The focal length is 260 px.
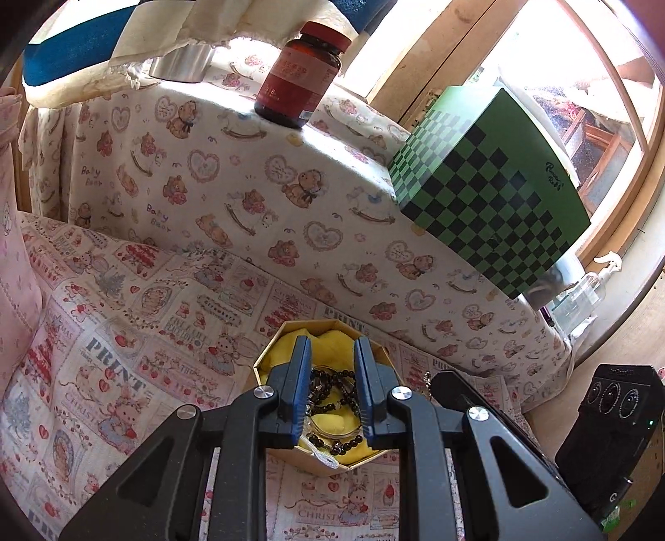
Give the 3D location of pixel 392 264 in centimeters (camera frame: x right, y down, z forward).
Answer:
(6.2, -1.4, 25.0)

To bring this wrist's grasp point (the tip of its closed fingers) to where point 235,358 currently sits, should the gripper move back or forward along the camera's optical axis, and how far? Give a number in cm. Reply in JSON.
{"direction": "forward", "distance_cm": 6.0}

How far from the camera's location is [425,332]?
1.027 feet

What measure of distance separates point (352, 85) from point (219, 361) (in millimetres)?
370

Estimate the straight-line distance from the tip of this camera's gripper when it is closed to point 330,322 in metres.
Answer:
0.086

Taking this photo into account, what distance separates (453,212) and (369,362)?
14.3 cm

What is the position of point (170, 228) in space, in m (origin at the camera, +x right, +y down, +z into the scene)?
(-0.181, -0.055, 0.243)

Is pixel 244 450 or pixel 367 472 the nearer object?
pixel 244 450

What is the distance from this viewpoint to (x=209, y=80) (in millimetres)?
211

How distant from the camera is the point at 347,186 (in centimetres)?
20.3

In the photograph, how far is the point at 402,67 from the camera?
245 millimetres

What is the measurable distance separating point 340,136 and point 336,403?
27.4 cm

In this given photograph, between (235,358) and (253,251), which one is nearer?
(235,358)

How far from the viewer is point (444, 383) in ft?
0.424

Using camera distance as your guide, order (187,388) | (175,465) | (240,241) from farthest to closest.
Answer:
(240,241), (187,388), (175,465)

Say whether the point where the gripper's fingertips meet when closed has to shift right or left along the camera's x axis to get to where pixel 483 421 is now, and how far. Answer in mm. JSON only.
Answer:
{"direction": "right", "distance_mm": 49}

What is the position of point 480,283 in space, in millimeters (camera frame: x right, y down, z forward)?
(166, 6, 250)

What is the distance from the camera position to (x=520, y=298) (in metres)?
0.271

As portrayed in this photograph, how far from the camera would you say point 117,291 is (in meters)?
0.172

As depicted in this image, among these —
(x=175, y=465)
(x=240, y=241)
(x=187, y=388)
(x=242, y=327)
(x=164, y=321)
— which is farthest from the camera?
(x=240, y=241)

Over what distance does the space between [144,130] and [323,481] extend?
1.132 ft

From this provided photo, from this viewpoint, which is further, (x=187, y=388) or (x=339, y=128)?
(x=339, y=128)

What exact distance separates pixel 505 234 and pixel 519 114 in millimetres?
105

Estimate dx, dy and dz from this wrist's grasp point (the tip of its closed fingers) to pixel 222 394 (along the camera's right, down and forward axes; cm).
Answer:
(-8.0, 5.1, 3.2)

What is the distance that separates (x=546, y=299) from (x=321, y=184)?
36.2 cm

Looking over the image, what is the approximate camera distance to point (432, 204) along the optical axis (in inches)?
7.09

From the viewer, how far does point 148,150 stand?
0.183m
